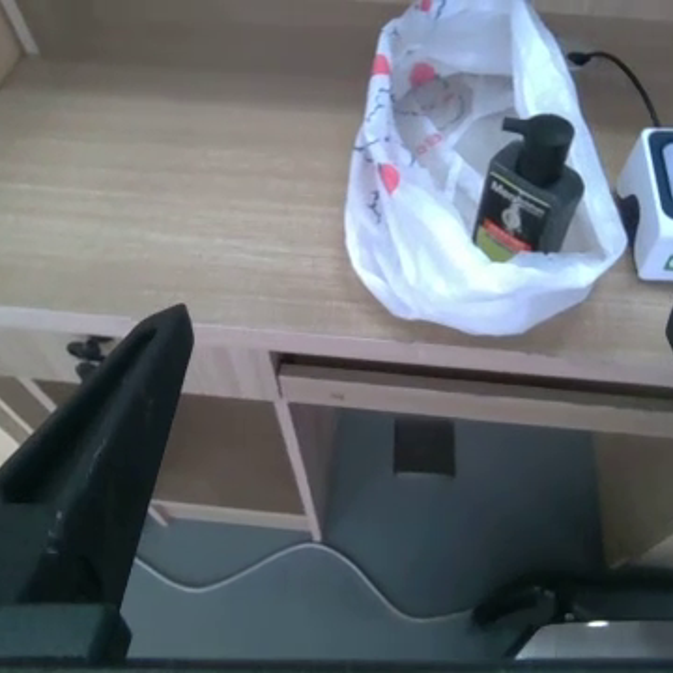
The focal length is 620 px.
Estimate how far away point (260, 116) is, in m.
0.592
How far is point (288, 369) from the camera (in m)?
0.549
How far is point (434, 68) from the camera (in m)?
0.600
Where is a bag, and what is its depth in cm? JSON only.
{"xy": [468, 71], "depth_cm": 59.8}
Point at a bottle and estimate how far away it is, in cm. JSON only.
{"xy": [533, 187], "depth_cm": 41.3}
